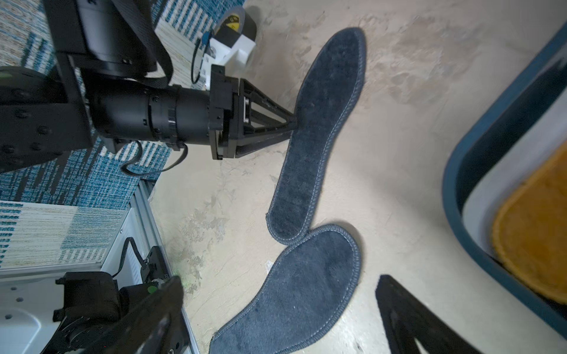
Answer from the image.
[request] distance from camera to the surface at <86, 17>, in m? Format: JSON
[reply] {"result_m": 0.149}
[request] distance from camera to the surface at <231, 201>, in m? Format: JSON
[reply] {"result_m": 0.317}
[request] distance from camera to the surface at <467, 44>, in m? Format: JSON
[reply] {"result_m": 0.178}
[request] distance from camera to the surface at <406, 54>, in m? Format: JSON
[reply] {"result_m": 0.207}
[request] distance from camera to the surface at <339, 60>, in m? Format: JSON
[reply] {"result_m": 0.251}
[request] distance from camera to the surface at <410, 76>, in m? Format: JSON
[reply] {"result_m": 0.201}
